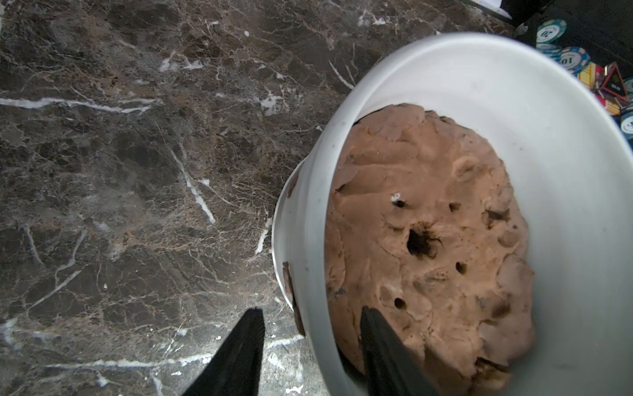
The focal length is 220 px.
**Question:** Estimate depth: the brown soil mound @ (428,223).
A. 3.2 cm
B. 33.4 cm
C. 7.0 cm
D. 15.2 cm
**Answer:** D

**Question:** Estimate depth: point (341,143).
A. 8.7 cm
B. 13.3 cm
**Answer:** A

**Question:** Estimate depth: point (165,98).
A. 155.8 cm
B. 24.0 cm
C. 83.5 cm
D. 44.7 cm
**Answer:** B

